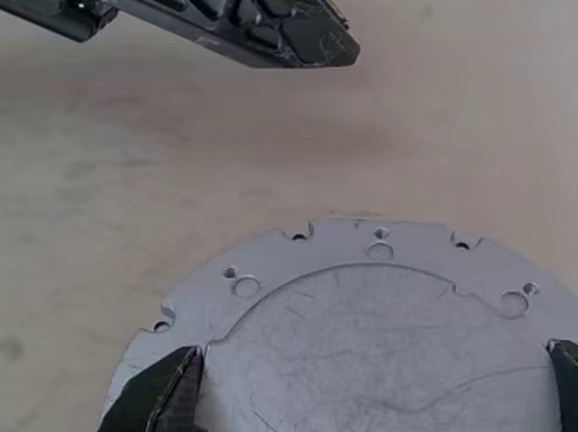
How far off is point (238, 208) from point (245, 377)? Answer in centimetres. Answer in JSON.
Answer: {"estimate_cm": 9.8}
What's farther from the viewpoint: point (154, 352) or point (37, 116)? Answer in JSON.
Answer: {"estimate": "point (37, 116)"}
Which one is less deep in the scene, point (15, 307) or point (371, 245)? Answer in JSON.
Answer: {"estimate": "point (371, 245)"}
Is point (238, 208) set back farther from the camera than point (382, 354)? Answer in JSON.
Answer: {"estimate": true}
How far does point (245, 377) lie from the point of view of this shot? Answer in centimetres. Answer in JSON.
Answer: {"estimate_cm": 10.1}
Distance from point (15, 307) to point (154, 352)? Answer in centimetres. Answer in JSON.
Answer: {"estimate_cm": 8.5}
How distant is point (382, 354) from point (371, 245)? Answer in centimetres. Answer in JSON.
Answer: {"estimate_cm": 2.4}
